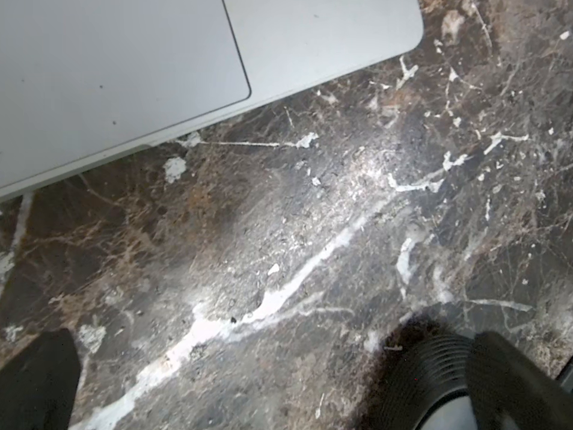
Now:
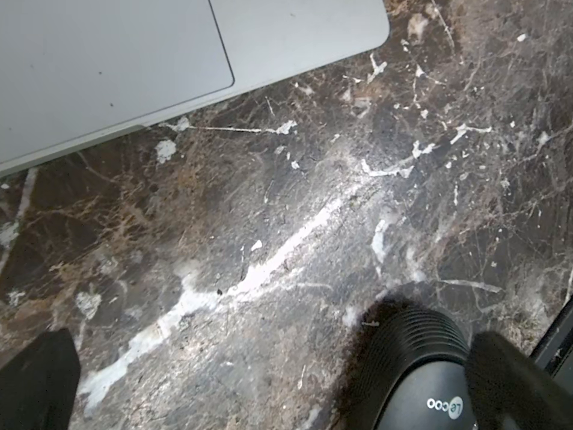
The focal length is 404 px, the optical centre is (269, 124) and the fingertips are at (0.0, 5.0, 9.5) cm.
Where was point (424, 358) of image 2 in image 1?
[455, 392]
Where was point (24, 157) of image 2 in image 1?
[16, 184]
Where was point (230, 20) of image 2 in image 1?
[246, 21]
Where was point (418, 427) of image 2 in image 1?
out of view
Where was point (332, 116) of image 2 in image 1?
[357, 127]
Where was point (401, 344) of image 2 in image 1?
[430, 375]
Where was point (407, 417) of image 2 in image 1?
out of view
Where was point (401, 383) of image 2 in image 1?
[429, 417]
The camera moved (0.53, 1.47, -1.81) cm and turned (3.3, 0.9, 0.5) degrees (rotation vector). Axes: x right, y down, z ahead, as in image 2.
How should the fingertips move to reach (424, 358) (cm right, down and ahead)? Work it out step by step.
Match in image 1: (455, 392)
Lens distortion: small
Without the rotation = (455, 392) rotated by (-3.3, -0.9, -0.5) degrees = (457, 423)
Disparity in y = 423 - 358 = 65 px
Pixels from centre = 423 - 124 = 299 px
Depth = (focal length * move down - pixels from centre * move ahead) / disparity = (404 * 1.47 - 299 * (-1.81)) / 65 = (593.88 - (-541.19)) / 65 = 1135.07 / 65 = 17.5 cm
Right of the camera: about 6.7 cm
Down from the camera: about 9.5 cm
Offset = (right, down, depth) - fingertips = (6.7, 9.5, 17.5) - (0.0, 5.0, 9.5) = (6.7, 4.5, 8.0) cm
Between the fingers? no
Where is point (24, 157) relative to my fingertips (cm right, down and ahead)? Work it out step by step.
Match in image 1: (16, 184)
Lens distortion: small
Without the rotation = (16, 184) rotated by (-3.3, -0.9, -0.5) degrees = (5, 211)
Disparity in y = 211 - 157 = 54 px
Pixels from centre = 211 - 124 = 87 px
Depth = (focal length * move down - pixels from centre * move ahead) / disparity = (404 * 1.47 - 87 * (-1.81)) / 54 = (593.88 - (-157.47)) / 54 = 751.35 / 54 = 13.9 cm
Right of the camera = (x - centre x) * depth / focal length = (24 - 269) * 13.9 / 404 = -8.4 cm
Down from the camera = (y - centre y) * depth / focal length = (157 - 124) * 13.9 / 404 = 1.1 cm
Offset = (right, down, depth) - fingertips = (-8.4, 1.1, 13.9) - (0.0, 5.0, 9.5) = (-8.4, -3.9, 4.4) cm
Between the fingers? no
